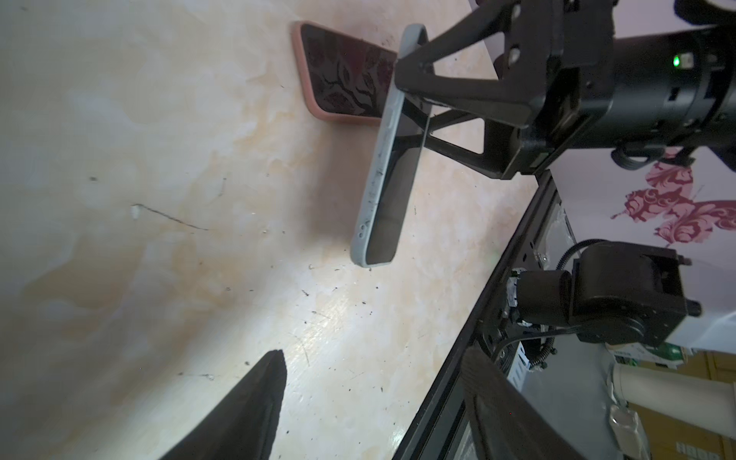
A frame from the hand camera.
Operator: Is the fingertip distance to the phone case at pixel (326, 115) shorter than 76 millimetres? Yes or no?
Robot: no
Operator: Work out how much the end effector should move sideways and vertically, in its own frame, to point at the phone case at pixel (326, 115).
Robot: left: 34 millimetres, up: 64 millimetres
